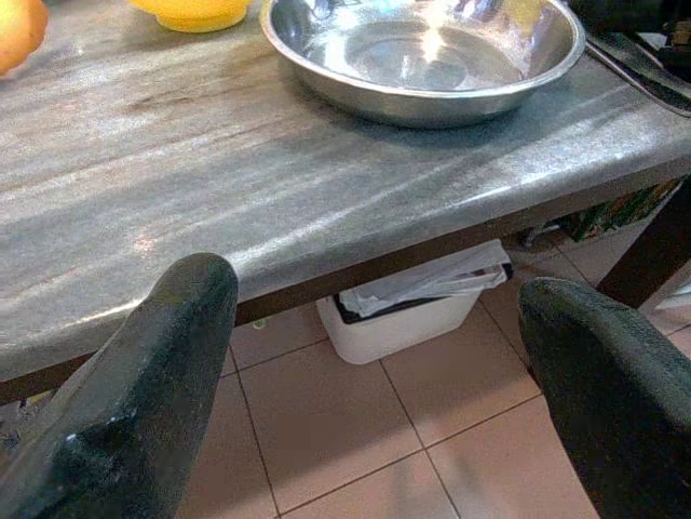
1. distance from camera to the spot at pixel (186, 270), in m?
The spot at pixel (186, 270) sits about 0.087 m away.
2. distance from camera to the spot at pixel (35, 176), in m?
The spot at pixel (35, 176) sits about 0.187 m away.
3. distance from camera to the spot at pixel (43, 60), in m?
The spot at pixel (43, 60) sits about 0.241 m away.
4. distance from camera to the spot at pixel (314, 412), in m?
The spot at pixel (314, 412) sits about 0.833 m away.
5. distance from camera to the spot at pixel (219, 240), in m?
The spot at pixel (219, 240) sits about 0.167 m away.
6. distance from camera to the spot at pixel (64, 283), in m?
The spot at pixel (64, 283) sits about 0.155 m away.
